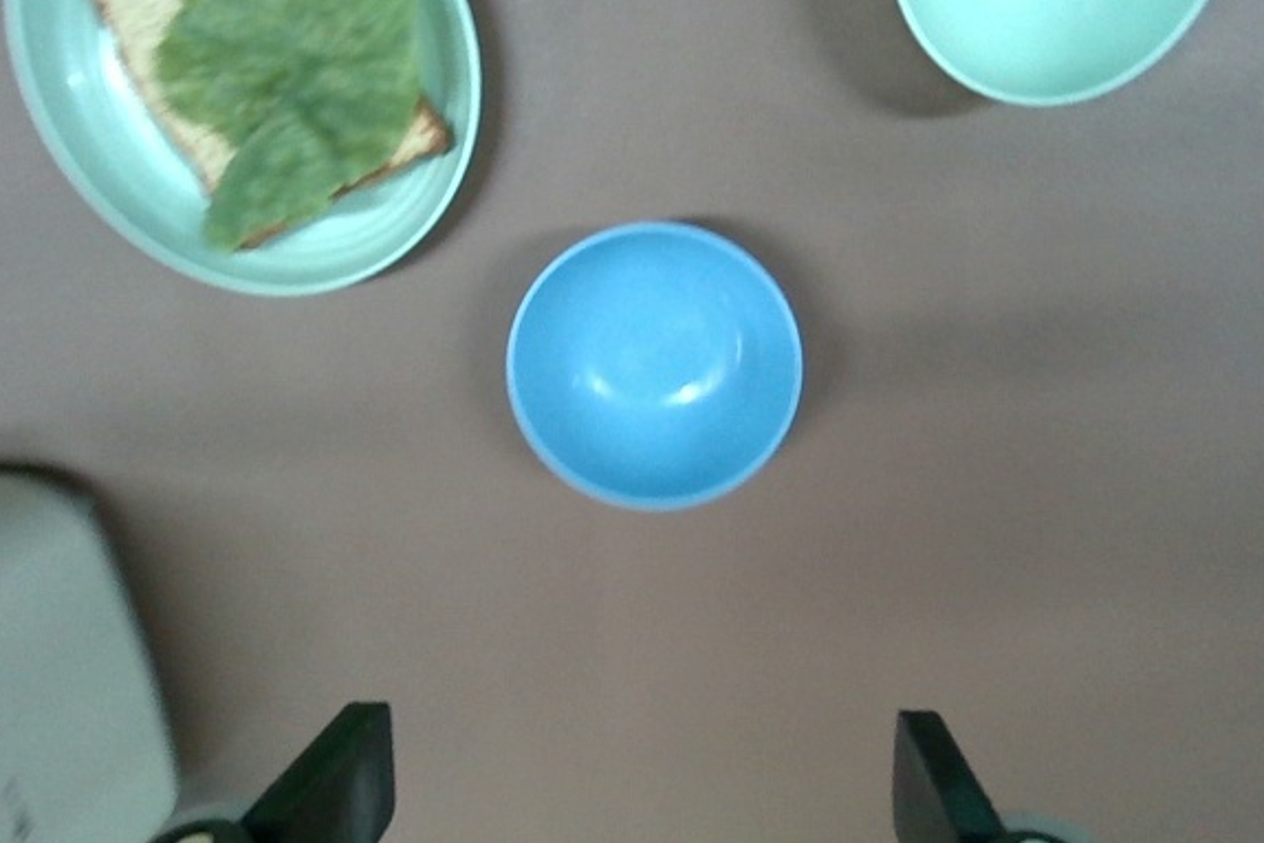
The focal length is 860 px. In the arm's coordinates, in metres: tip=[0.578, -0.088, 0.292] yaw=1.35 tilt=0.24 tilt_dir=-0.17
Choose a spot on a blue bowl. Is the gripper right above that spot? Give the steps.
Blue bowl: at (652, 364)
Spot straight below the gripper: (670, 373)
Error right in the picture ≈ -0.009 m
Error up in the picture ≈ 0.005 m
Picture right, in the arm's axes = (cos(yaw), sin(yaw)) = (cos(1.35), sin(1.35)) = (0.219, 0.976)
Picture up, in the arm's axes = (-sin(yaw), cos(yaw)) = (-0.976, 0.219)
Move = error right * picture right + error up * picture up = -0.009 * (0.219, 0.976) + 0.005 * (-0.976, 0.219) = (-0.007, -0.008) m
Target = tip + move = (0.578, -0.088) + (-0.007, -0.008) = (0.571, -0.096) m
Length of the move = sqrt((-0.007)^2 + (-0.008)^2) = 0.011 m
Lined up (within 0.02 m)? 0.011 < 0.02, so yes
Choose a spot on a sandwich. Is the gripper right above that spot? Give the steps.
Sandwich: at (291, 62)
Spot straight below the gripper: (670, 373)
Error right in the picture ≈ -0.159 m
Error up in the picture ≈ 0.148 m
Picture right, in the arm's axes = (cos(yaw), sin(yaw)) = (cos(1.35), sin(1.35)) = (0.219, 0.976)
Picture up, in the arm's axes = (-sin(yaw), cos(yaw)) = (-0.976, 0.219)
Move = error right * picture right + error up * picture up = -0.159 * (0.219, 0.976) + 0.148 * (-0.976, 0.219) = (-0.179, -0.123) m
Target = tip + move = (0.578, -0.088) + (-0.179, -0.123) = (0.399, -0.211) m
Length of the move = sqrt((-0.179)^2 + (-0.123)^2) = 0.217 m
Lined up (within 0.02 m)? 0.217 >= 0.02, so no
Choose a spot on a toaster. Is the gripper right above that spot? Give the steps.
Toaster: at (64, 668)
Spot straight below the gripper: (670, 373)
Error right in the picture ≈ -0.306 m
Error up in the picture ≈ -0.132 m
Picture right, in the arm's axes = (cos(yaw), sin(yaw)) = (cos(1.35), sin(1.35)) = (0.219, 0.976)
Picture up, in the arm's axes = (-sin(yaw), cos(yaw)) = (-0.976, 0.219)
Move = error right * picture right + error up * picture up = -0.306 * (0.219, 0.976) + (-0.132) * (-0.976, 0.219) = (0.062, -0.328) m
Target = tip + move = (0.578, -0.088) + (0.062, -0.328) = (0.640, -0.416) m
Length of the move = sqrt(0.062^2 + (-0.328)^2) = 0.334 m
Lined up (within 0.02 m)? 0.334 >= 0.02, so no
